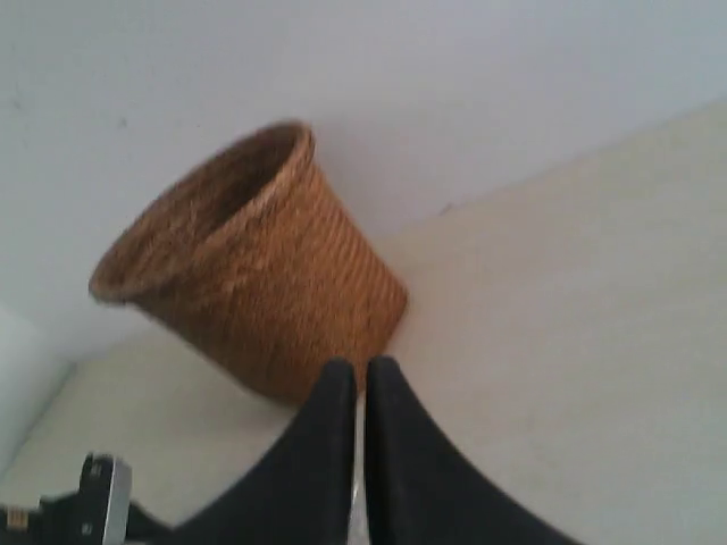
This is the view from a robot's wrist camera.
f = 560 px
1. Which of the spot at pixel (x=579, y=367) and the spot at pixel (x=392, y=101) is at the greater distance from the camera? Tell me briefly.
The spot at pixel (x=392, y=101), by depth.
2. How far is the spot at pixel (x=616, y=477) from where the picture was taken? Tell me briefly.
Approximately 36 cm.
3. Between the spot at pixel (x=265, y=284) and the spot at pixel (x=579, y=367), what's the distance? Tell me briefly.
It comes to 26 cm.
4. I'm wondering how far the spot at pixel (x=392, y=101) is from the spot at pixel (x=60, y=358). Tell me briefly.
Roughly 90 cm in a straight line.
